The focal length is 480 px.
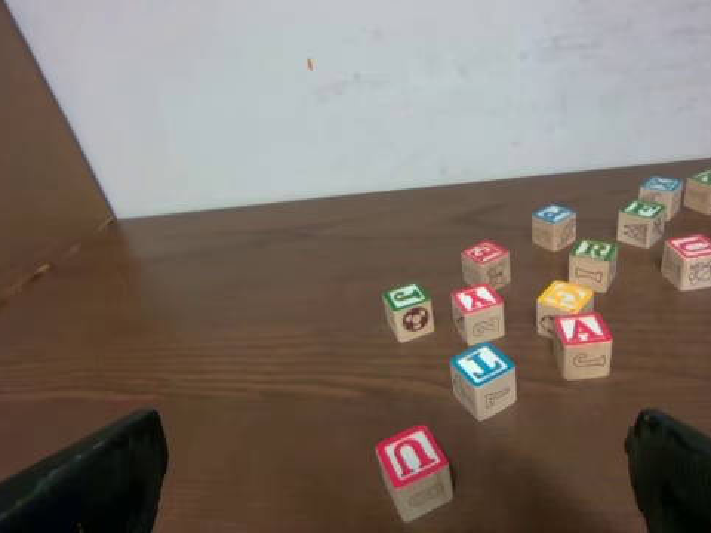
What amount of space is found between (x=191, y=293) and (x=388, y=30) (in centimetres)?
35.5

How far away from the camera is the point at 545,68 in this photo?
51.7cm

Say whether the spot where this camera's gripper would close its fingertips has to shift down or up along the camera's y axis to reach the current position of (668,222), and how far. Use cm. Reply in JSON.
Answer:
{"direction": "up", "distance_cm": 7.5}

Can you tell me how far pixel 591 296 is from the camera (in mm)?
320

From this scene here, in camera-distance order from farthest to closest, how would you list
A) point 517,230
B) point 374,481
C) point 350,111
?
point 350,111
point 517,230
point 374,481

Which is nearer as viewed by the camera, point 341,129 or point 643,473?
point 643,473

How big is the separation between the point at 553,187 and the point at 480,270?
22.3cm

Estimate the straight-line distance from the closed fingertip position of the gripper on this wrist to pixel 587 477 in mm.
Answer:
205

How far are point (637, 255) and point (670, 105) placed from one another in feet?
0.755

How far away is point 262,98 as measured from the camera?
0.603 meters

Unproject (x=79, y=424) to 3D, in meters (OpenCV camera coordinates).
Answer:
(-0.203, 0.117, 0.369)

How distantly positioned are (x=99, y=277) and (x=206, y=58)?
0.289 metres

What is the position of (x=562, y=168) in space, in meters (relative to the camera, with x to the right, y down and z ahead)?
(0.253, -0.120, 0.569)

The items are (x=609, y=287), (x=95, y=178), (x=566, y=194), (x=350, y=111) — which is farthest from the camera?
(x=95, y=178)

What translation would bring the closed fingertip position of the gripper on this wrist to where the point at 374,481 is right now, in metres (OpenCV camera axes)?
(0.004, 0.089, 0.177)

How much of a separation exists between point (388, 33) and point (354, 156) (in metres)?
0.150

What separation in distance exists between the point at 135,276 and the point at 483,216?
1.301 feet

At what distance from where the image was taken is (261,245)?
1.859 feet

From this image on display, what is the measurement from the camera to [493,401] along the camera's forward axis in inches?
11.28

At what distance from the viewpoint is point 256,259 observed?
0.539m

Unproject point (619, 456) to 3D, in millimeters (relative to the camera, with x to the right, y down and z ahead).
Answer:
(144, 104, 249)

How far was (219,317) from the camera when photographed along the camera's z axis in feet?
1.488

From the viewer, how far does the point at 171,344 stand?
1.419 feet

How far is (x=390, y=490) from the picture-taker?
9.85 inches

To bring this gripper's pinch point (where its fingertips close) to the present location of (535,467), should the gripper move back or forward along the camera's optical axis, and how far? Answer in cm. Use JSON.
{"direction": "forward", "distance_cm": 16.1}

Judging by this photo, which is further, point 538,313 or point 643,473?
point 538,313

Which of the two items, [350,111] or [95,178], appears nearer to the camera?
[350,111]
